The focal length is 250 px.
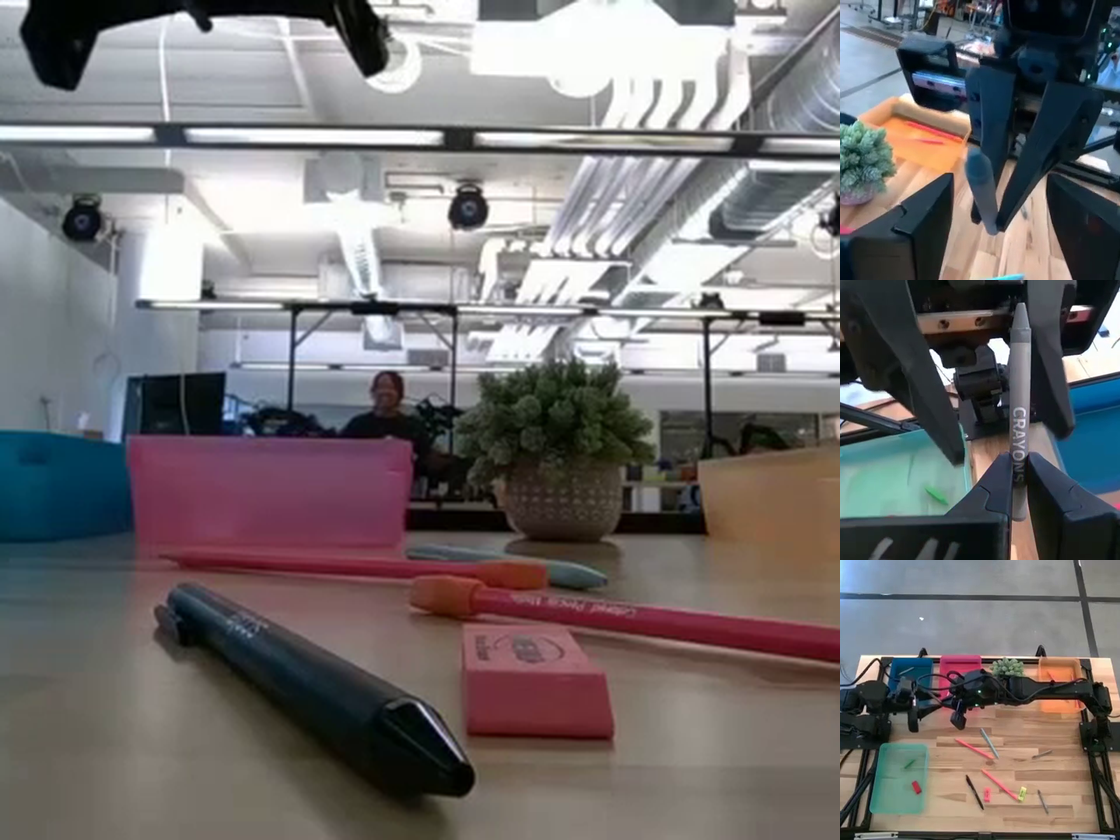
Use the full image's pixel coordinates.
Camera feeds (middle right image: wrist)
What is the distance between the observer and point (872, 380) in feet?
0.40

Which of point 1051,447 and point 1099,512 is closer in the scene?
point 1099,512

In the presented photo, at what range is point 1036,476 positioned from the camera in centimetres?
8.0

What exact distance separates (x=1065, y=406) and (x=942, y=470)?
0.40 meters

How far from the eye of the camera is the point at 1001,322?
143 millimetres

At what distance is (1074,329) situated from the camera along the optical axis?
0.561 ft

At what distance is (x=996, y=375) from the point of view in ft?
1.39

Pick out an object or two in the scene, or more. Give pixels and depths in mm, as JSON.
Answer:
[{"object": "grey crayon", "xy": [1018, 409], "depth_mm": 95}]

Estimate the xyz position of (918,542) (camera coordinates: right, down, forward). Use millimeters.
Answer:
(-8, 17, 36)

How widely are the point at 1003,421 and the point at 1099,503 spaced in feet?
1.46

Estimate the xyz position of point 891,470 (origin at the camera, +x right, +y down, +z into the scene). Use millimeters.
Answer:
(-171, 98, 502)

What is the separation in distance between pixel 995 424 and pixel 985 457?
70 mm

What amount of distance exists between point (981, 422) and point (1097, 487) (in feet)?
0.80

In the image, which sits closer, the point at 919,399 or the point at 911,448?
the point at 919,399

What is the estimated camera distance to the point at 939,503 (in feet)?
1.43

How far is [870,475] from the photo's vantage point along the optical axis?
0.50 meters

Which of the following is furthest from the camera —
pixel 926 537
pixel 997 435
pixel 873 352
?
pixel 997 435

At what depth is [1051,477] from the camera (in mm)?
78
